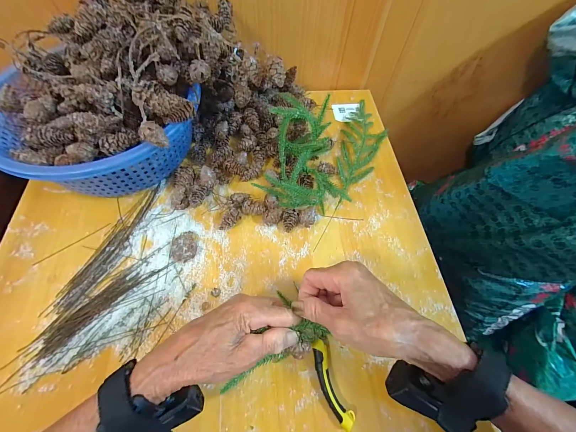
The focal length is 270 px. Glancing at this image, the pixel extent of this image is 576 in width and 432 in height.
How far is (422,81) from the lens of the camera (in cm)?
58.4

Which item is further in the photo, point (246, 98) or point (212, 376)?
point (246, 98)

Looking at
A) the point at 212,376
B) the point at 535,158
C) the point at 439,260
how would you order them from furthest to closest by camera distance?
the point at 439,260
the point at 535,158
the point at 212,376

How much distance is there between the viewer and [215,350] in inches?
8.40

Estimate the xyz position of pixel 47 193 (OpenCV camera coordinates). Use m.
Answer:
(-0.365, -0.035, 0.402)

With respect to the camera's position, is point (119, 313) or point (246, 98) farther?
point (246, 98)

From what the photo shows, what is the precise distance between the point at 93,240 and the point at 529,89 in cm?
92.0

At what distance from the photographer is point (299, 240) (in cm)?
38.2

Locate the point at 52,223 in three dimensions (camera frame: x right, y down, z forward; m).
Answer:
(-0.336, 0.011, 0.379)

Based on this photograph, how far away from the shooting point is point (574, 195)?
35.8 cm

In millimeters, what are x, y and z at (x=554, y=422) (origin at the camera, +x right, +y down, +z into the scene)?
(179, 139, 179)

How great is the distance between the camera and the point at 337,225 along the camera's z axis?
1.302 ft

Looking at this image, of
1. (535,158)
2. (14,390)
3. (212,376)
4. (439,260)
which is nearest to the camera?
(212,376)

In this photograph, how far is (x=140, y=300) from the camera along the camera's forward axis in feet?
1.069

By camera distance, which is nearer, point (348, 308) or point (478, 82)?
point (348, 308)

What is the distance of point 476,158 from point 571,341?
17.71 inches

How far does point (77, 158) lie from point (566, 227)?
2.168 feet

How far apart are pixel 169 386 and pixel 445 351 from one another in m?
0.210

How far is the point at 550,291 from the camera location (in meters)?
0.502

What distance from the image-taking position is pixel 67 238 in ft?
1.215

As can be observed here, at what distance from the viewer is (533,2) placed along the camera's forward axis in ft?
1.492

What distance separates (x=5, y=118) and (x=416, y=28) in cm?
65.4

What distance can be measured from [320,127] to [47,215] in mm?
423
